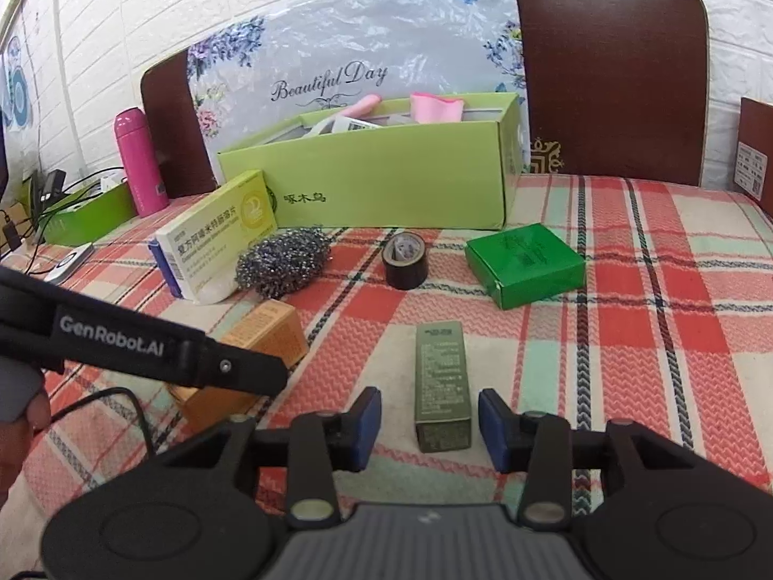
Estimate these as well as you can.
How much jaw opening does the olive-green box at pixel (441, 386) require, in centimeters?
approximately 2 cm
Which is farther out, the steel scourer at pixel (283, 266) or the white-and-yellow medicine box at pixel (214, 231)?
the white-and-yellow medicine box
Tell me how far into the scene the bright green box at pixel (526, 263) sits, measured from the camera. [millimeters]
approximately 242 mm
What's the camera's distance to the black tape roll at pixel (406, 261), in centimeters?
approximately 26 cm
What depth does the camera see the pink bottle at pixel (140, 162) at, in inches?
approximately 21 in
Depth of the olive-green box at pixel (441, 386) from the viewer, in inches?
approximately 6 in
